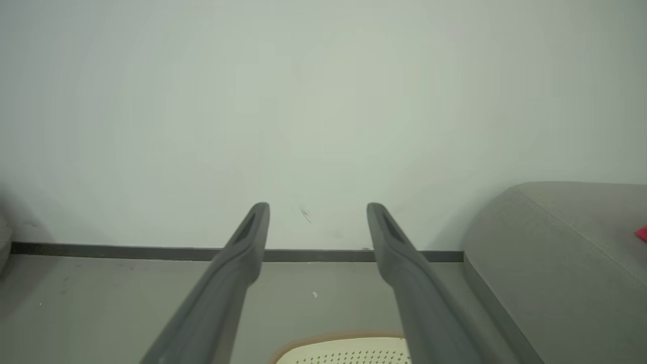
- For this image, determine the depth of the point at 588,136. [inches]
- Around 23.0 in.
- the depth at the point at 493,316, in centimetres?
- The point at 493,316 sits about 61.8 cm away.
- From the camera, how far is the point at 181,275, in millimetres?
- About 679 mm from the camera.
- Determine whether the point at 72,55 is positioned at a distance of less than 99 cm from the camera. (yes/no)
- Yes
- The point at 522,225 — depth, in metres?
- Estimated at 0.508 m.
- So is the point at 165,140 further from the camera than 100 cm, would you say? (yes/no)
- No
